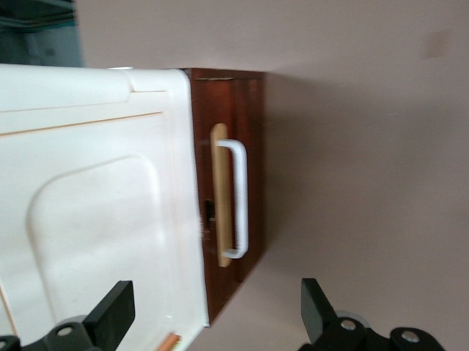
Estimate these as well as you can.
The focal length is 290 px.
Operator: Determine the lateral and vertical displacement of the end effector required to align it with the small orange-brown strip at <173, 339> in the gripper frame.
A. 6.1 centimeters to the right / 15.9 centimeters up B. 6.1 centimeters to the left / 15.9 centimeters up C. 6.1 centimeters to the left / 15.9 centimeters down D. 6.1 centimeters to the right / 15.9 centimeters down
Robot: C.
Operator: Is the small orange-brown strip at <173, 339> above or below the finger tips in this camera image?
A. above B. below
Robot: B.
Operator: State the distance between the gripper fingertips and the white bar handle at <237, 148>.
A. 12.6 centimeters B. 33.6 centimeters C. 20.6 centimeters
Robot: C.
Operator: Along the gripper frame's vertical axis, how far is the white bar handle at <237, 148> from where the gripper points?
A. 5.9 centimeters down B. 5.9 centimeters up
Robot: B.
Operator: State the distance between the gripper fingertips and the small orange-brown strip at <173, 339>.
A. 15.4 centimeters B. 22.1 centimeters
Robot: B.
